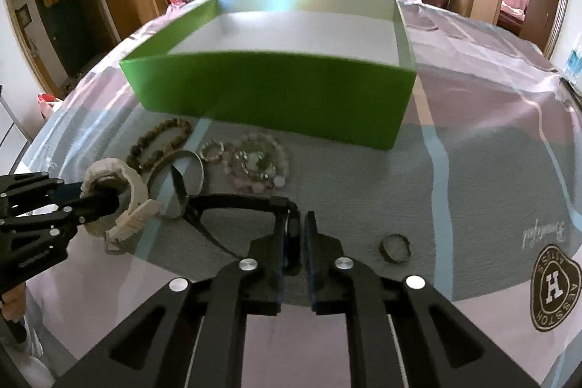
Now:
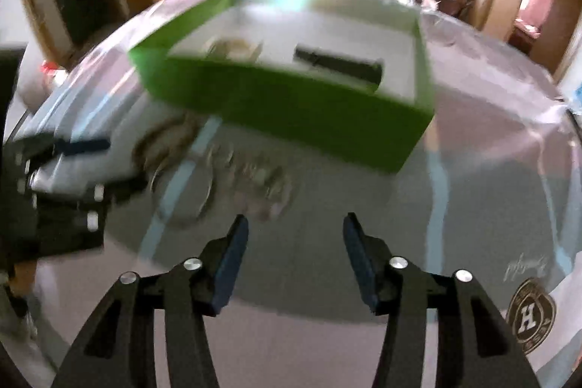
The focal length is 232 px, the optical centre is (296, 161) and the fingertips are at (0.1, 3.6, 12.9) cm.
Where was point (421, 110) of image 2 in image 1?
[402, 69]
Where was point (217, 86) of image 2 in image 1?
[207, 86]
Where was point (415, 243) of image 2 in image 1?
[421, 214]
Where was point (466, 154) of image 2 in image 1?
[462, 125]
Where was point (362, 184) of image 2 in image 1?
[357, 160]
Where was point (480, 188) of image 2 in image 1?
[482, 157]
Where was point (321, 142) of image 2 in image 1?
[312, 127]
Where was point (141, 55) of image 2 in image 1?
[132, 65]
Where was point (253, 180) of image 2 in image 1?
[246, 165]
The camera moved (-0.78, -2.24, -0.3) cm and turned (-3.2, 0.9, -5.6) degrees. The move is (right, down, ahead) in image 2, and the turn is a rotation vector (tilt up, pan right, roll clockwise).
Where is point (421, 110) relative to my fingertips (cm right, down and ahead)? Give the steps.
In image 1: (402, 69)
Lens distortion: too large to triangulate
Depth ≈ 11.9 cm
Right of the camera ≈ 7.3 cm
Down from the camera ≈ -3.0 cm
From the fingertips = (right, down, depth) - fingertips = (7.3, -3.0, 11.9) - (0.1, 3.6, 12.9) = (7.2, -6.6, -1.0) cm
Between the fingers? no
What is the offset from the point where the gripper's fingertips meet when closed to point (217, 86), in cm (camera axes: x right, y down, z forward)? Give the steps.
In image 1: (207, 86)
Lens distortion: too large to triangulate
Depth ≈ 16.9 cm
Right of the camera ≈ -6.2 cm
Down from the camera ≈ -5.9 cm
From the fingertips = (right, down, depth) - fingertips = (-6.2, -5.9, 16.9) - (0.1, 3.6, 12.9) = (-6.3, -9.5, 4.0) cm
Between the fingers? no
